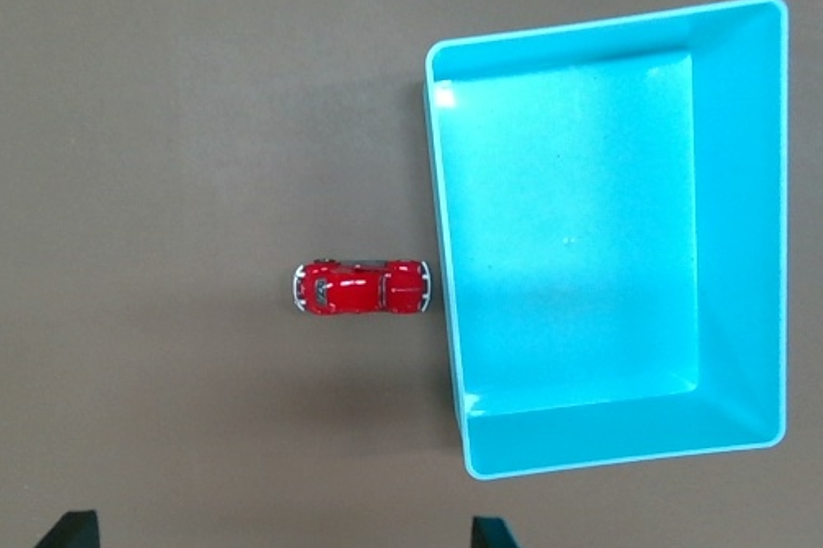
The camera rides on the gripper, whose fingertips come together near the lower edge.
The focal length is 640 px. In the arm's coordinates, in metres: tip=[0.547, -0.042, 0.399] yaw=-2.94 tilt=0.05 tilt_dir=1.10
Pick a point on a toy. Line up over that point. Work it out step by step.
Toy: at (331, 287)
Where the gripper would land: (330, 305)
Offset right in the image: about 0.001 m
Offset up in the image: about 0.015 m
Image right, in the arm's axes = (cos(yaw), sin(yaw)) = (cos(-2.94), sin(-2.94)) = (-0.980, -0.200)
Image up, in the arm's axes = (-sin(yaw), cos(yaw)) = (0.200, -0.980)
Move = offset right * image right + offset up * image up = 0.001 * (-0.980, -0.200) + 0.015 * (0.200, -0.980) = (0.002, -0.015) m
New position = tip + move = (0.547, -0.042) + (0.002, -0.015) = (0.549, -0.057) m
Length of the move = sqrt(0.002^2 + (-0.015)^2) = 0.015 m
Lined up before moving (within 0.02 m)? 0.015 < 0.02, so yes
